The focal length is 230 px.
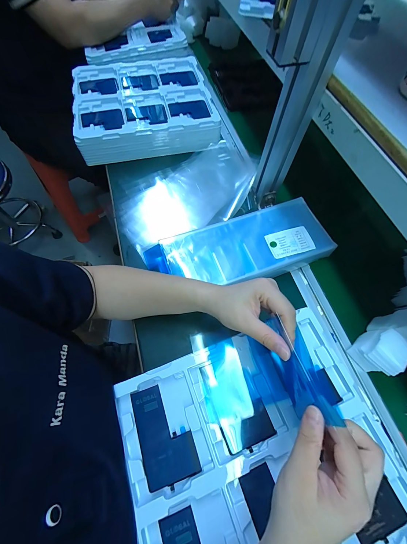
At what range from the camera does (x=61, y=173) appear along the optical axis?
1.121 metres

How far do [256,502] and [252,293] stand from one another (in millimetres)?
242

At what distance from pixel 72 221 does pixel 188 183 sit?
3.243ft

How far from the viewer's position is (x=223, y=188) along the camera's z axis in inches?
20.49

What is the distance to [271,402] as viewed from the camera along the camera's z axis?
1.011 ft

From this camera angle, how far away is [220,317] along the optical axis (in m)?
0.277

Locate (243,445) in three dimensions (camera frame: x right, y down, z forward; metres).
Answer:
(0.051, 0.219, 0.292)

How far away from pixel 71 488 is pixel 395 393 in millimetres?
481

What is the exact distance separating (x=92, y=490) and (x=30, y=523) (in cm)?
6.1

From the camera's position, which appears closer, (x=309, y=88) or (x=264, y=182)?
(x=309, y=88)

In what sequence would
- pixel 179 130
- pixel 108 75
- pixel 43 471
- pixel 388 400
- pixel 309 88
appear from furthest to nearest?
pixel 108 75 > pixel 179 130 > pixel 388 400 > pixel 309 88 > pixel 43 471

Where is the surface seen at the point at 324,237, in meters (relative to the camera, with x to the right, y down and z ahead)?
(0.223, -0.064, 0.424)

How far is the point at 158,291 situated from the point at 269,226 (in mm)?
240

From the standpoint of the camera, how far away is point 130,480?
27.3cm

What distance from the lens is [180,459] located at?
285mm

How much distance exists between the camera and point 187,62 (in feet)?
1.997

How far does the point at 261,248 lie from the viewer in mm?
411

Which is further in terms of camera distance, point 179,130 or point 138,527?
point 179,130

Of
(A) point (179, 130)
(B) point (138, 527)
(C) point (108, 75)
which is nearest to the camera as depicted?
(B) point (138, 527)

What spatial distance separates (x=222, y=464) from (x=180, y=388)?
10.0 cm

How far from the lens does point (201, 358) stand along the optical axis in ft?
1.085

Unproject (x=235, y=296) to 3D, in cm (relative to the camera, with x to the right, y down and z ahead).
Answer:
(3.8, 2.9, 27.0)

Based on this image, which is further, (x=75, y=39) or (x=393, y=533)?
(x=75, y=39)
